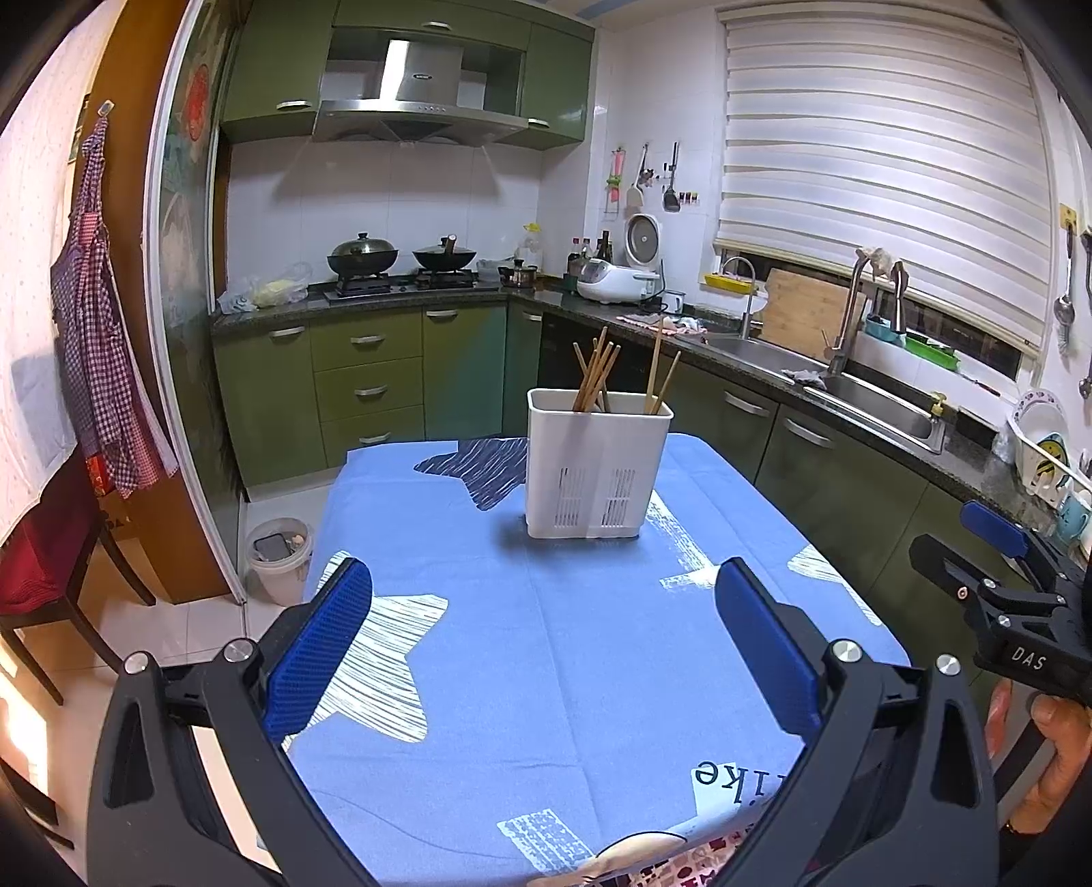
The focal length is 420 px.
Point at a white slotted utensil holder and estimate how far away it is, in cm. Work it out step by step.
Position in the image: (597, 464)
Edges: (527, 463), (658, 466)
Apparent size = √((658 - 527)² + (466 - 463)²) = 131 px
Actual size ≈ 13.7 cm
Depth = focal length × actual size / apparent size = 420 × 13.7 / 131 = 43.9 cm
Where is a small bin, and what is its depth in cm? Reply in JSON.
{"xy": [276, 557], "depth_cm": 107.7}
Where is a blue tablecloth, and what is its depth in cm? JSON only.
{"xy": [546, 655], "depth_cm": 32.9}
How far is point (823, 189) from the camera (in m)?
1.048
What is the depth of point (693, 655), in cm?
33.0
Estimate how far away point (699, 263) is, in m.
1.542
